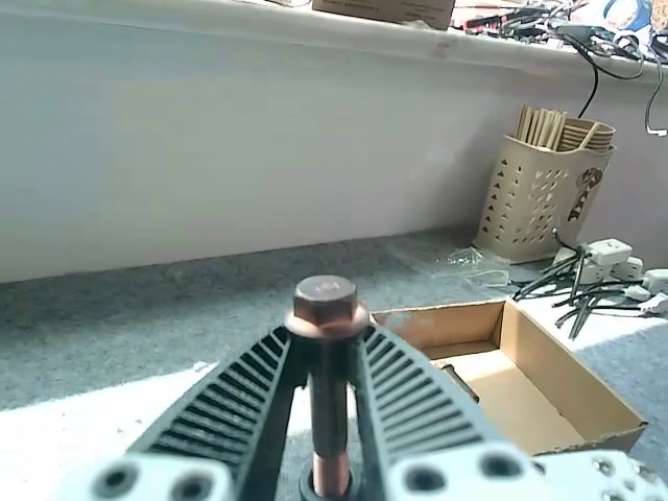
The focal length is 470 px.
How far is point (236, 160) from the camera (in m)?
0.498
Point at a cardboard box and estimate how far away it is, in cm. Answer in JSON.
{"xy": [546, 402], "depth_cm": 39.5}
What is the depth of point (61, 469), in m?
0.286
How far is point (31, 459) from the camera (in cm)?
28.9
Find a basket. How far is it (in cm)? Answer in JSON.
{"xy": [544, 188], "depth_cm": 58.0}
